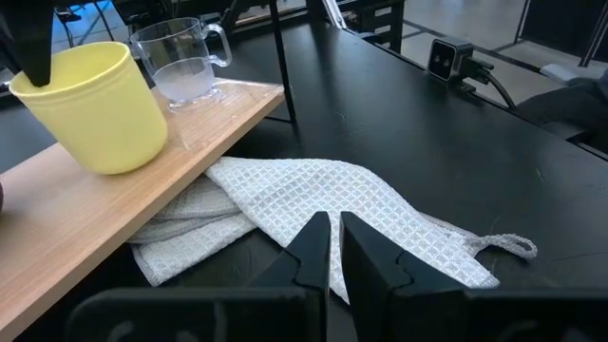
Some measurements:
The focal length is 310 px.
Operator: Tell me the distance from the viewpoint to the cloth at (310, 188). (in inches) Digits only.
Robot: 10.5
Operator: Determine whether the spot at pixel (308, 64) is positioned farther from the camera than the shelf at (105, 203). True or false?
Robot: true
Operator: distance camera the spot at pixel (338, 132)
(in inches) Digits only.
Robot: 13.8
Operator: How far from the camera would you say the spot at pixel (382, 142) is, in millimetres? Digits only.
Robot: 324
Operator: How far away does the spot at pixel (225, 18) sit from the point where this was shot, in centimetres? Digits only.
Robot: 66.1
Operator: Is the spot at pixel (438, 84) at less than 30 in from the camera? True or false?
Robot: true
